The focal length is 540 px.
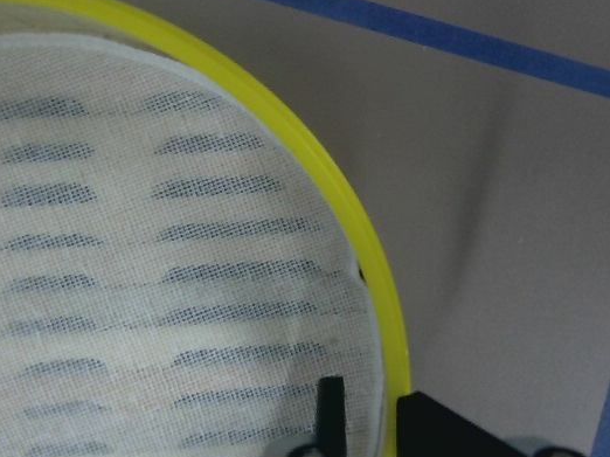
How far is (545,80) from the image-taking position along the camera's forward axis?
189mm

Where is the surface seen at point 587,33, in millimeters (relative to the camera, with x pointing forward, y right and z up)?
(187, 102, 71)

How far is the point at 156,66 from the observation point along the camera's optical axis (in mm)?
159

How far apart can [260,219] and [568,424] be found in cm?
14.2

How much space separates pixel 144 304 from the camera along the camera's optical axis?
0.573ft

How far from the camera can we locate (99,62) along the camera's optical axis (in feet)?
0.524

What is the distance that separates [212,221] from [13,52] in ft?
0.245

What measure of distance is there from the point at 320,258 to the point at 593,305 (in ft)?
0.359

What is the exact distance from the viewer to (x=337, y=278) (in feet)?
0.548

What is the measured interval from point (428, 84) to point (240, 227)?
3.32 inches

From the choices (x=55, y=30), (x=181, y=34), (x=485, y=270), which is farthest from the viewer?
(x=485, y=270)

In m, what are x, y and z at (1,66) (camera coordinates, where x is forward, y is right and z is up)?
(0.160, -0.088, 0.047)

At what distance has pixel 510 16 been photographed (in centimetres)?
18.7

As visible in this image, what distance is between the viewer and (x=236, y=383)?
176 millimetres

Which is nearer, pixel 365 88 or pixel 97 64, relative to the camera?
pixel 97 64

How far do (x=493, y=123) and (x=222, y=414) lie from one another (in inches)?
5.38

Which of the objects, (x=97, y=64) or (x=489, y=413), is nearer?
(x=97, y=64)

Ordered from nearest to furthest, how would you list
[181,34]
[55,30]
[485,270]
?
[181,34] → [55,30] → [485,270]

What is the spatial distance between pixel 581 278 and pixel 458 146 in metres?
0.068

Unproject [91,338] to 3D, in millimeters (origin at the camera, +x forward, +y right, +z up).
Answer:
(176, -67, -35)

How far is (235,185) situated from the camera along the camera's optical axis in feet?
0.554

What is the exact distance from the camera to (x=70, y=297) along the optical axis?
0.175 m
